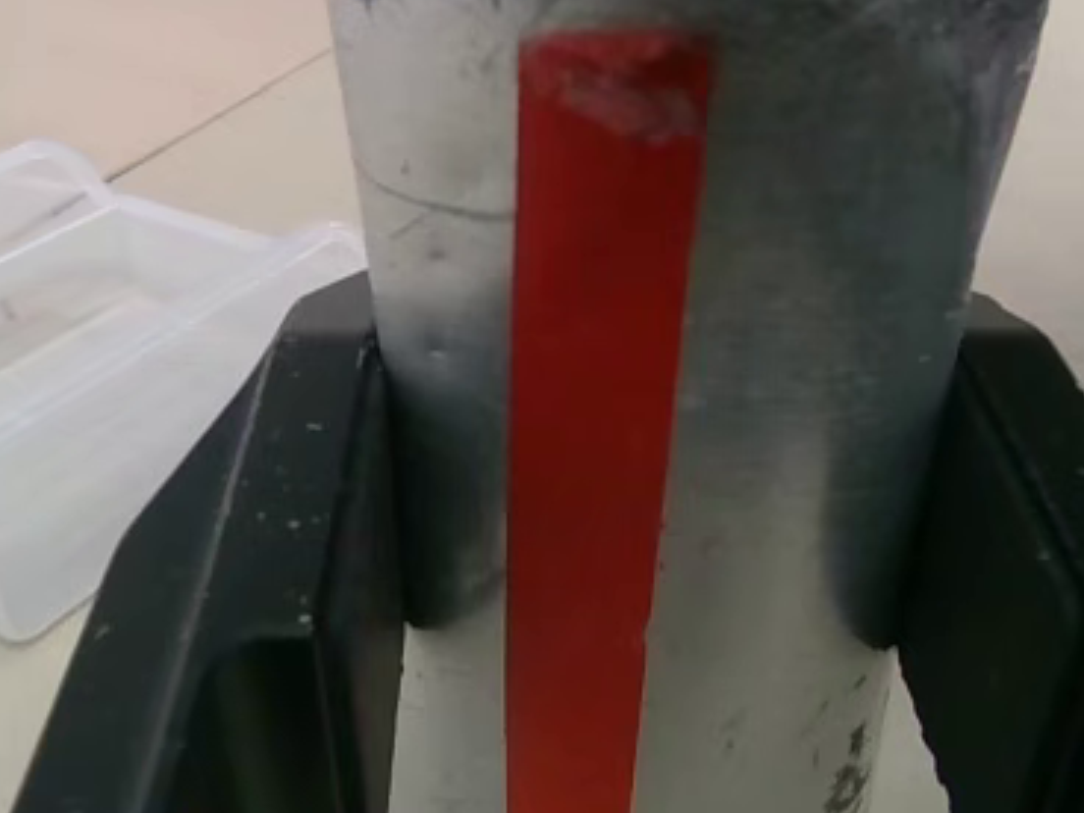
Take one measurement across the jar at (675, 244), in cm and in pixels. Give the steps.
True size ≈ 3.7 cm
Edges: (371, 269), (985, 219)
Size in the image = sqrt((985 - 371)^2 + (269 - 219)^2) = 616 px
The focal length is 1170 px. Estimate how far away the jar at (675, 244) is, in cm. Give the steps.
Distance from the camera = focal length * true size / size in the image = 1170 * 3.7 / 616 = 7.0 cm
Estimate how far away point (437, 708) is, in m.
0.090
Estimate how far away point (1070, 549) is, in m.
0.064
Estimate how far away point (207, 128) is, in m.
0.402
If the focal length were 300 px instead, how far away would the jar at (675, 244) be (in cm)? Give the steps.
Distance from the camera = focal length * true size / size in the image = 300 * 3.7 / 616 = 1.8 cm
